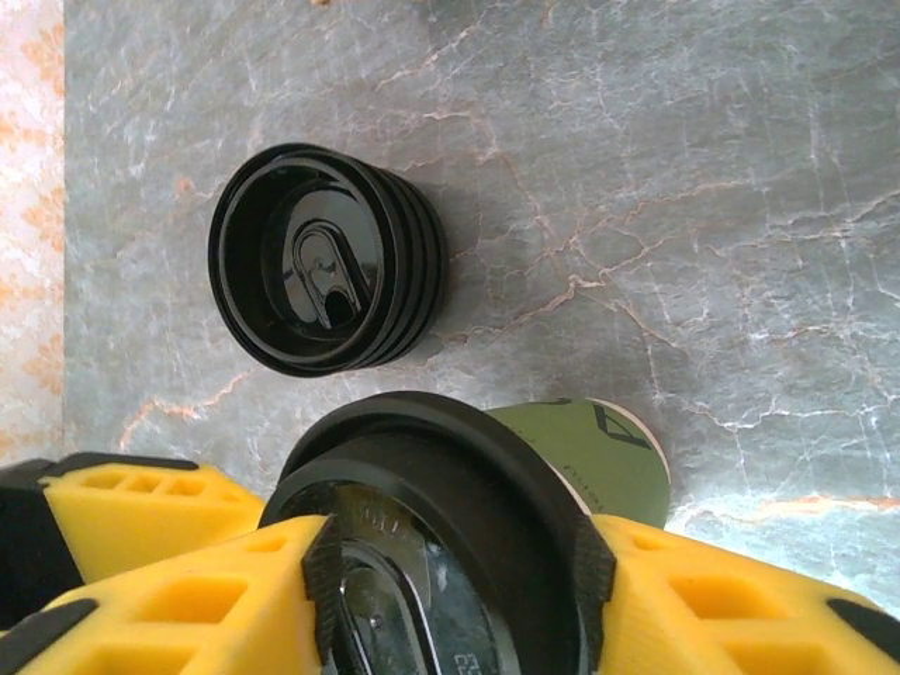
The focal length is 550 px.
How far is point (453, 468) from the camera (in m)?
0.108
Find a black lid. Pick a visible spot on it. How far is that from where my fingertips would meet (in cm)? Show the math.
Where the fingertips would meet: at (457, 539), depth ≈ 9.3 cm
Black lid: at (329, 246), depth ≈ 22.3 cm
Forward = object depth - fingertip depth = 22.3 - 9.3 = 13.0 cm
Right of the fingertips ≈ -5.1 cm
Down from the fingertips ≈ -7.0 cm
Total distance = √(forward² + right² + down²) = √(13.0² + (-5.1)² + (-7.0)²) = 15.6 cm
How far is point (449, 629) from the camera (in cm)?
10.2
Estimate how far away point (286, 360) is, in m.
0.220
